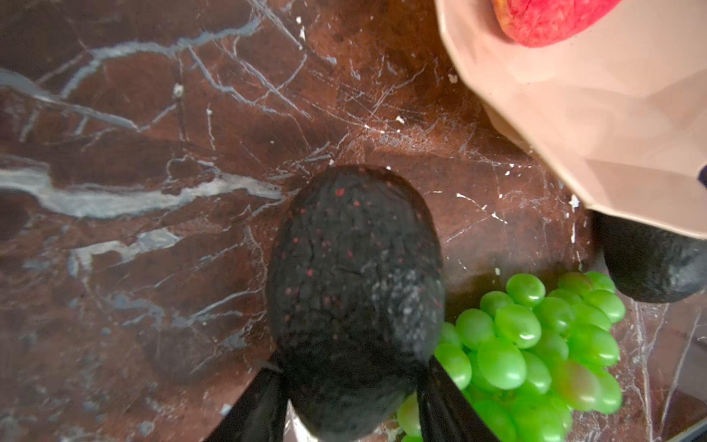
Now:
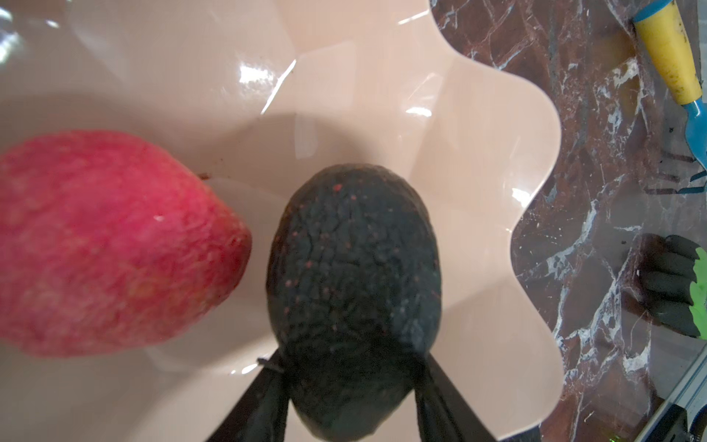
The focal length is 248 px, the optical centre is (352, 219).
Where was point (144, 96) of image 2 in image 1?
out of view
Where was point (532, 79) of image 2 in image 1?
out of view
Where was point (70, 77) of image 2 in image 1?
out of view
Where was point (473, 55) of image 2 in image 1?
out of view
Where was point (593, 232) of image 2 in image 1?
out of view
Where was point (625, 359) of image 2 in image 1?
out of view
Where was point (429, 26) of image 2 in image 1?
out of view
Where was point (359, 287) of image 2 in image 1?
moved
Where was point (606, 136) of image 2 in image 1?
out of view
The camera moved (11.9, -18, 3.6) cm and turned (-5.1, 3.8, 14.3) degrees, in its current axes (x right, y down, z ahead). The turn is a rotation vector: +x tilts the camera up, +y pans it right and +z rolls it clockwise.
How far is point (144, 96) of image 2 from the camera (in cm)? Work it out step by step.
Match in image 1: out of view, so can't triangulate
Estimated depth ≈ 8.4 cm
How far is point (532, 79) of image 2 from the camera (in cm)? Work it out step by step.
Match in image 1: out of view, so can't triangulate
Estimated depth ≈ 19.0 cm
